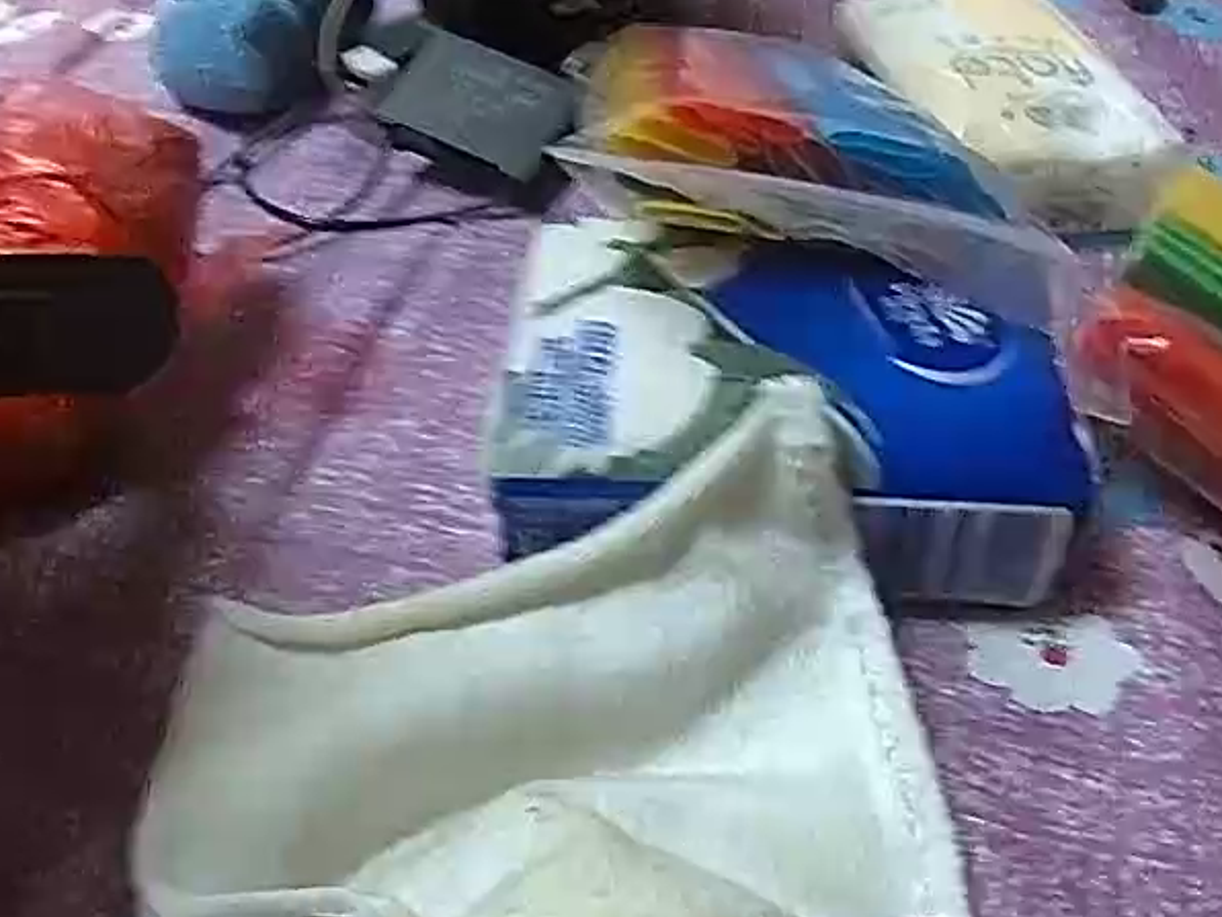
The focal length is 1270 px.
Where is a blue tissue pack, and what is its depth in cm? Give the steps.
Location: (644, 337)
Opposite edges: (500, 380), (1089, 447)
Apparent size = sqrt((1089 - 500)^2 + (447 - 380)^2) = 593 px
Actual size ≈ 7.2 cm
Distance from the camera = focal length * actual size / apparent size = 1270 * 7.2 / 593 = 15.4 cm
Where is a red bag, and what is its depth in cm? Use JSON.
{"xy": [52, 163], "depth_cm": 16.1}
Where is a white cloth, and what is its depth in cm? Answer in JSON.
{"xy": [622, 811], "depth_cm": 13.1}
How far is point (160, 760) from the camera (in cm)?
14.5
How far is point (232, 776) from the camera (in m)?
0.137
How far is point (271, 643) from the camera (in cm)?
14.7
